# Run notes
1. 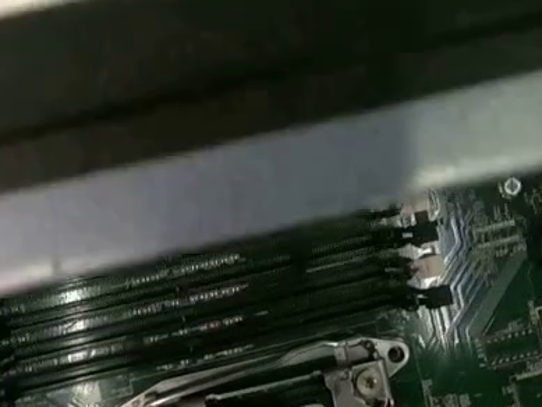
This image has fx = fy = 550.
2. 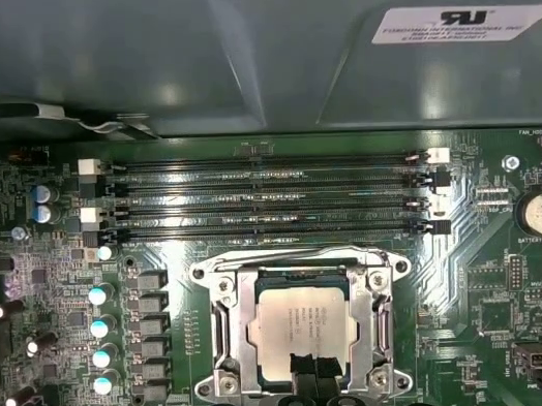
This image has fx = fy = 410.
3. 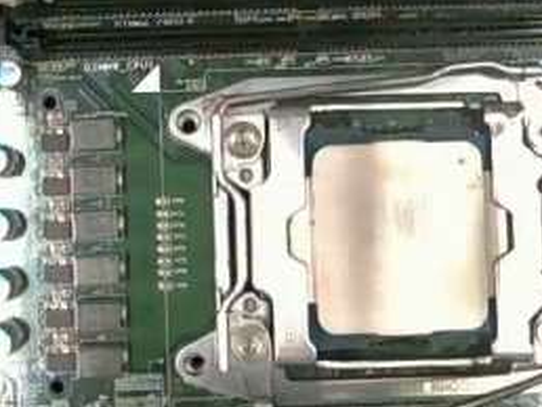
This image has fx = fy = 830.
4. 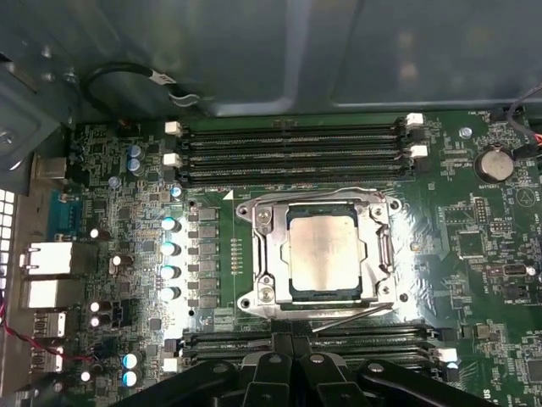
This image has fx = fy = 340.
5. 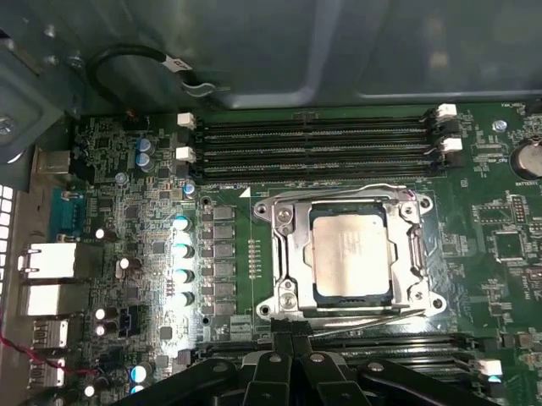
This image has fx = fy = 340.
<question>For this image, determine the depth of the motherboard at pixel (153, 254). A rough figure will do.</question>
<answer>19 centimetres.</answer>
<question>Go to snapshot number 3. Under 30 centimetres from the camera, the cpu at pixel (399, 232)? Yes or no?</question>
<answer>Yes.</answer>
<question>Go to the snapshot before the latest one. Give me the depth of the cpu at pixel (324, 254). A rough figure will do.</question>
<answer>20 centimetres.</answer>
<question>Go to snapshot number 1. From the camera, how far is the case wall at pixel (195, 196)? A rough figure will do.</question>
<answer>4 centimetres.</answer>
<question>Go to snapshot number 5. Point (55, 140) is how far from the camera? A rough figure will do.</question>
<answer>19 centimetres.</answer>
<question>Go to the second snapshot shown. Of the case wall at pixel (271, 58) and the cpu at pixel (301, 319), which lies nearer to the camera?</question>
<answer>The case wall.</answer>
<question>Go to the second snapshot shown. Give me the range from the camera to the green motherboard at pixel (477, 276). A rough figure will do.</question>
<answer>19 centimetres.</answer>
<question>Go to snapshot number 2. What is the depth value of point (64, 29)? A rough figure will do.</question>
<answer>9 centimetres.</answer>
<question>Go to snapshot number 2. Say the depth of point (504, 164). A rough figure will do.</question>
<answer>19 centimetres.</answer>
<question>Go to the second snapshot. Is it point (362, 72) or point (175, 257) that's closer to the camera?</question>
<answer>Point (362, 72).</answer>
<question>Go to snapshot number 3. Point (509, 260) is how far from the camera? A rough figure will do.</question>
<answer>19 centimetres.</answer>
